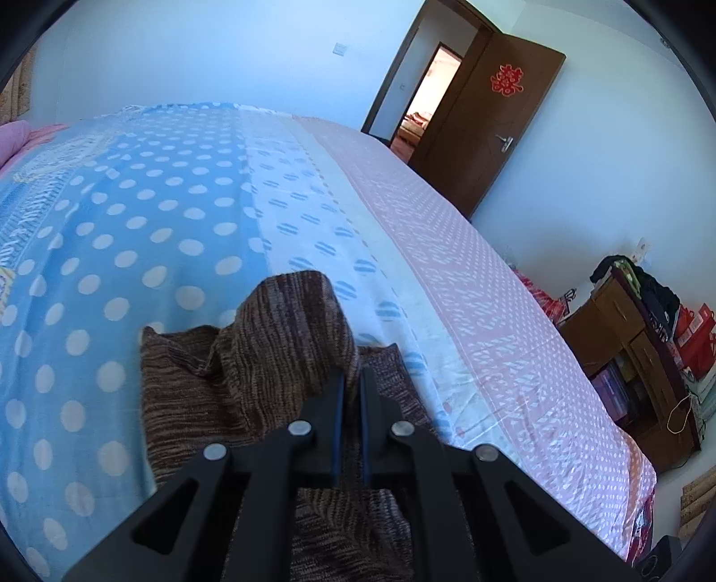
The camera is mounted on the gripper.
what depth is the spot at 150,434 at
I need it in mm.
Its depth is about 141 millimetres.
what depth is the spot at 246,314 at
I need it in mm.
Its depth is about 138 millimetres.
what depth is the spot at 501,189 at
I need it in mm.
Its depth is about 1859 millimetres.
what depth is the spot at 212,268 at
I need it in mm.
Its depth is about 277 millimetres.
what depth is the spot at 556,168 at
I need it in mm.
Its depth is about 1422 millimetres.
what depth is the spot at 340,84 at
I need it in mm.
Its depth is about 1542 millimetres.
